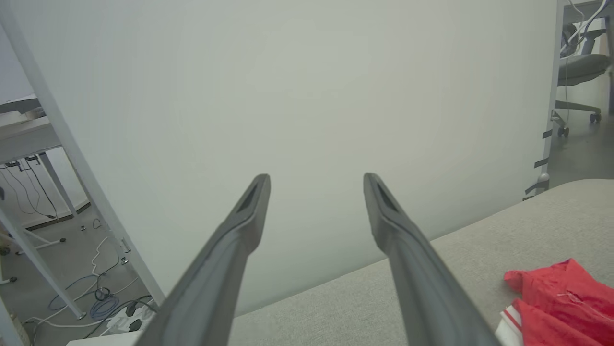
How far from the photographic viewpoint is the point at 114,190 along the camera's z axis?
0.477 meters

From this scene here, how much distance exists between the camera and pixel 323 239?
616mm

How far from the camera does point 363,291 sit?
14.21 inches

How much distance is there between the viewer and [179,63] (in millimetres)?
433

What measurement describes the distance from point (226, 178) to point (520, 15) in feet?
2.613

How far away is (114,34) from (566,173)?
1.875 meters

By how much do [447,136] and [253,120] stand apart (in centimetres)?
49.3

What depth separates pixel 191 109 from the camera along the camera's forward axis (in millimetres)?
460

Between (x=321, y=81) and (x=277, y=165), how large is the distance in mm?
205

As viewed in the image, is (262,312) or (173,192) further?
(173,192)

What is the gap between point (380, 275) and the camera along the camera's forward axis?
1.277 feet

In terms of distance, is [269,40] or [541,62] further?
[541,62]

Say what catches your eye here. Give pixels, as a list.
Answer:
- garment (561, 302)

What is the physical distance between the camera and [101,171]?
46.2 cm

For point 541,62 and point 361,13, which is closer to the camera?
point 361,13

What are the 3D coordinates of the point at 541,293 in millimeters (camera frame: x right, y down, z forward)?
(249, 135, 230)

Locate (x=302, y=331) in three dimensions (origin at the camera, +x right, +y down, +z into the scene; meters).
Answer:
(-0.003, 0.232, 0.321)

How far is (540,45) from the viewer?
57.6 centimetres
